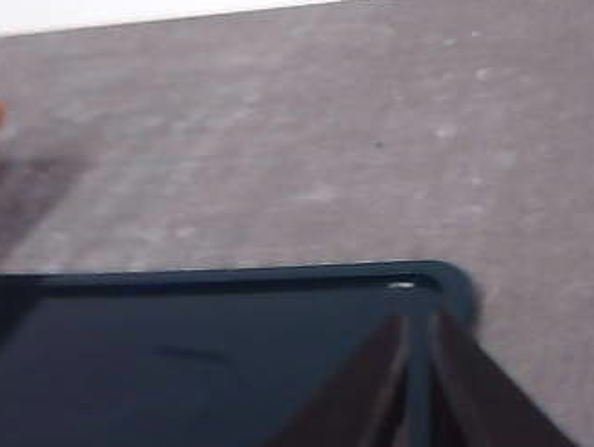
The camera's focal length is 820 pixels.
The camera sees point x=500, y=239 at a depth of 14.9 inches.
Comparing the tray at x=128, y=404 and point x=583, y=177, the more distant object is point x=583, y=177.
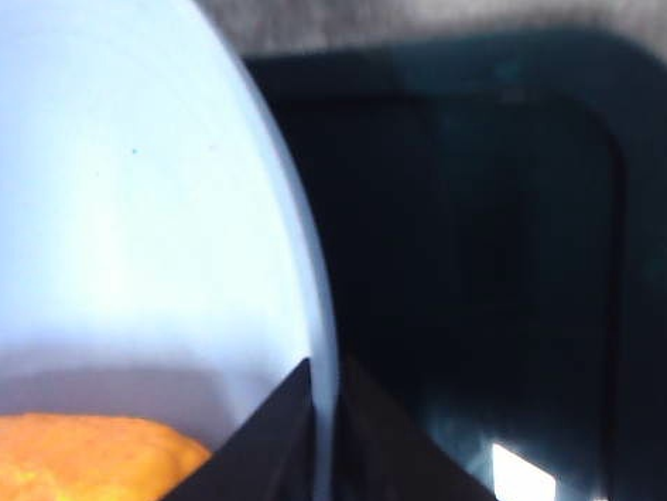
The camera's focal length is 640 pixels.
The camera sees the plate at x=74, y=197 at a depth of 6.6 inches.
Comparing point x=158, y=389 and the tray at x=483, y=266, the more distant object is point x=158, y=389.
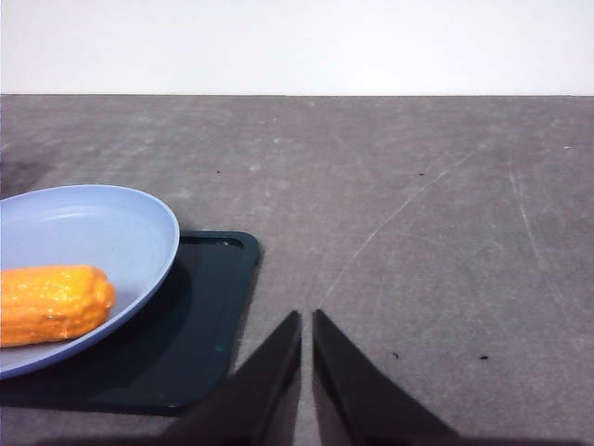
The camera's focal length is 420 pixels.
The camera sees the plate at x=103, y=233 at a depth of 14.0 inches.
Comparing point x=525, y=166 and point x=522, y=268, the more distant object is point x=525, y=166.
